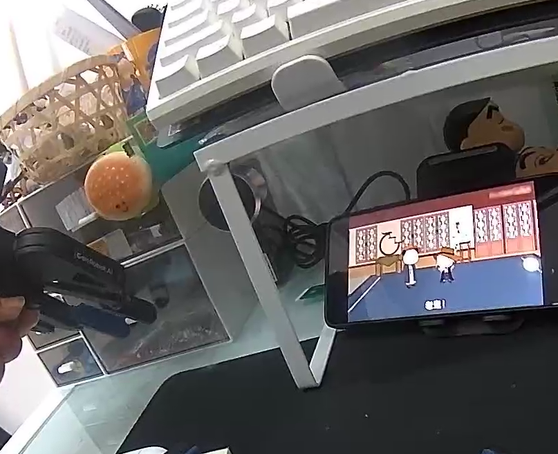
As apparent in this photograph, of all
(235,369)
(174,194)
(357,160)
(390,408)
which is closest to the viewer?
(390,408)

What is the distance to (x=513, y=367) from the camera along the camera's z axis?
0.225 meters

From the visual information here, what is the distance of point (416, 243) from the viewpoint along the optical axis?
0.297 m

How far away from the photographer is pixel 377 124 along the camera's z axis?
1.572 feet

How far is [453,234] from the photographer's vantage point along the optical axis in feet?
0.927

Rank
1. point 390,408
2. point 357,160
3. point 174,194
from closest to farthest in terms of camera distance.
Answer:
point 390,408
point 174,194
point 357,160

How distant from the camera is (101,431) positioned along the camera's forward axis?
1.157 ft

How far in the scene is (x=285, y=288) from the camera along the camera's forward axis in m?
0.476

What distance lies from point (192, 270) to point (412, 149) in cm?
23.3

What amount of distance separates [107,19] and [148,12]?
37mm

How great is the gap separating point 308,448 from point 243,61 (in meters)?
0.187

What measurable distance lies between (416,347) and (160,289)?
222 mm

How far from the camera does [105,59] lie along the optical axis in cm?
37.7

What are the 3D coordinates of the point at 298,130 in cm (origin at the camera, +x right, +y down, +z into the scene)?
(0.8, -4.5, 23.6)

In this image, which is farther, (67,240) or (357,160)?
(357,160)

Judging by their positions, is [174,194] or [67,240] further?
[174,194]

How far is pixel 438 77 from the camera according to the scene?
0.212m

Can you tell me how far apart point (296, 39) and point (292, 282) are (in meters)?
0.298

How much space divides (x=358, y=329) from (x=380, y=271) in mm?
45

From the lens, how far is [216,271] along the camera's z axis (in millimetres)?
423

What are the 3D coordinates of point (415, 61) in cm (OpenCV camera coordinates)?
(5.8, -7.6, 21.7)

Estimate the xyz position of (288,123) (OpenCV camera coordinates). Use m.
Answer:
(0.004, -0.048, 0.236)

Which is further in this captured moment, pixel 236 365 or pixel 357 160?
pixel 357 160
